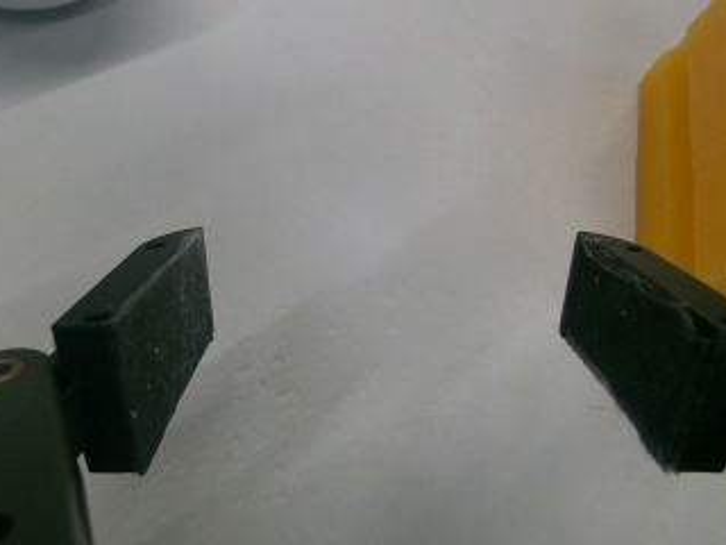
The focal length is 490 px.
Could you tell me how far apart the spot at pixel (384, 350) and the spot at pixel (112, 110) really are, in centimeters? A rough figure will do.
11 cm.

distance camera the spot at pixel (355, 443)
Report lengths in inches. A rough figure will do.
5 in.

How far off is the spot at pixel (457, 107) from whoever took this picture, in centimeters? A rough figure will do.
18 cm.

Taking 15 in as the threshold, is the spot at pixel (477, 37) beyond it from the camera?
No.

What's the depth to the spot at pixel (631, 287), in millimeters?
85 mm.

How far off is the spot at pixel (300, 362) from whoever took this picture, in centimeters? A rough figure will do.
13 cm.

